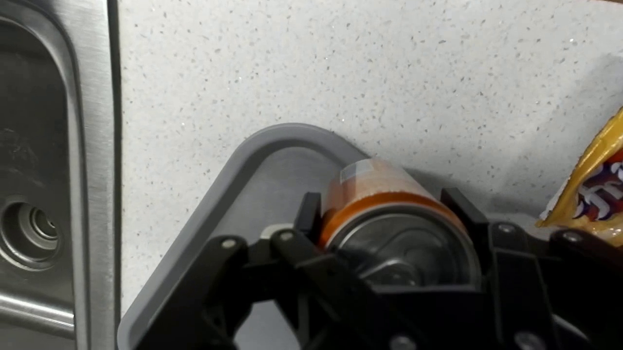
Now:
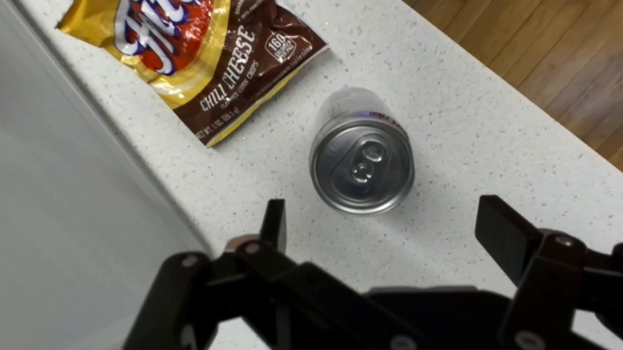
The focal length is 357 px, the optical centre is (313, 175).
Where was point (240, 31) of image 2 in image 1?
out of view
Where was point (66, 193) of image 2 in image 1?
out of view
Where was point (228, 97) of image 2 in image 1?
out of view
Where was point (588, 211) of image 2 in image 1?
out of view
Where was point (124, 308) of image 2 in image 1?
out of view
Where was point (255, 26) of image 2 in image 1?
out of view
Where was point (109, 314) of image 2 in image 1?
out of view
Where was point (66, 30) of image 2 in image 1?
hidden
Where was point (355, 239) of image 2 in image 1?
out of view
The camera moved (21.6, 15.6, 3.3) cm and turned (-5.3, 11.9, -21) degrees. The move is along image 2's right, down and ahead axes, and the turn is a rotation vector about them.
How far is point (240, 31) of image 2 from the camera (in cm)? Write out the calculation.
Match in image 1: out of view, so can't triangulate
Estimated depth ≈ 23.3 cm
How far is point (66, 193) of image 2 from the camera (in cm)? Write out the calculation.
Match in image 1: out of view, so can't triangulate
Estimated depth ≈ 29.6 cm
